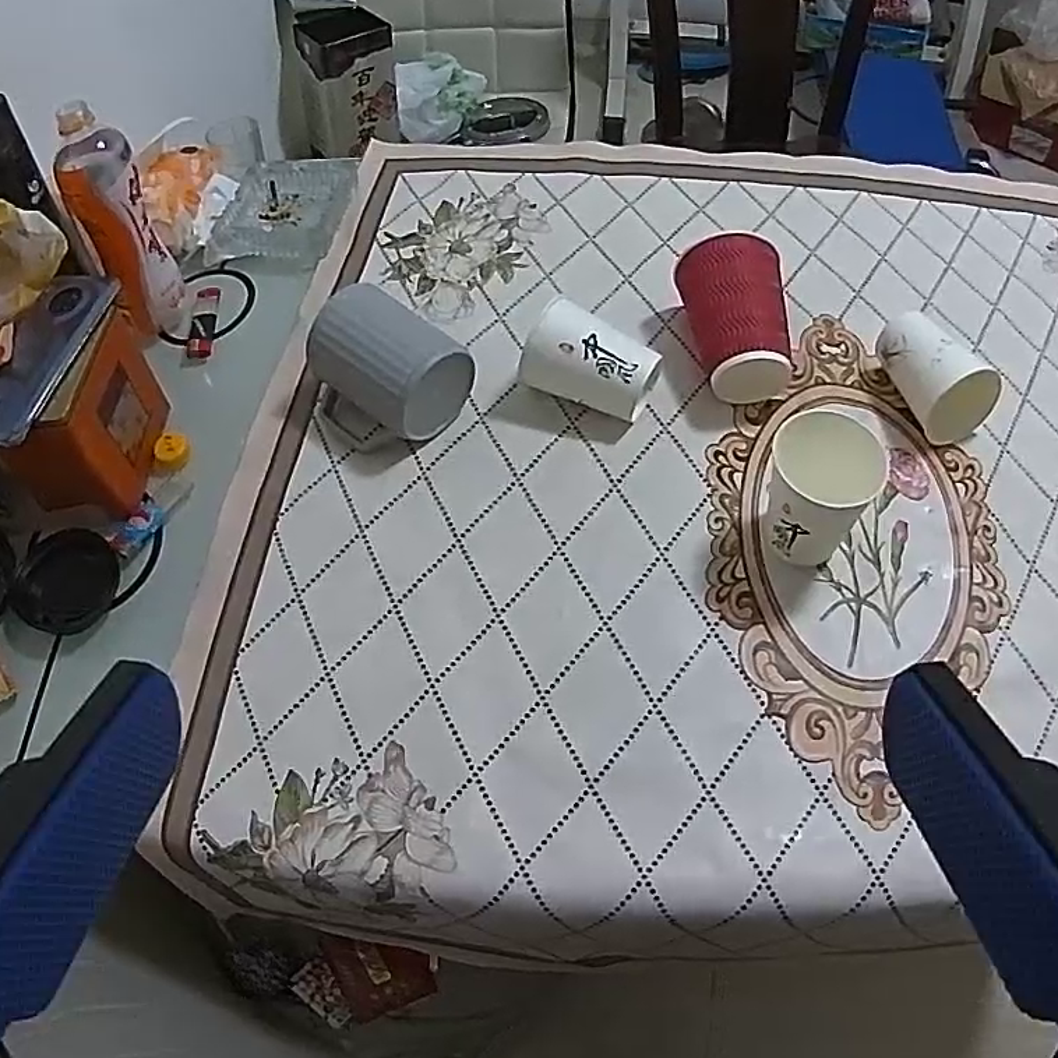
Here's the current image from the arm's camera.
Query: If the red paper cup at <732, 279> drifted to the left in the image and the plain white cup at <934, 367> didn't move, would the two get closer horizontally?
(a) no
(b) yes
Result: (a) no
Query: If the grey mug is handed over to where the white printed cup at <585, 360> sits, which way does it travel in the image, left or right?
(a) right
(b) left
Result: (a) right
Query: If the grey mug and the plain white cup at <934, 367> were packed in a box in reverse order from how the photo shows them, which side would the plain white cup at <934, 367> be on, left or right?
(a) right
(b) left
Result: (b) left
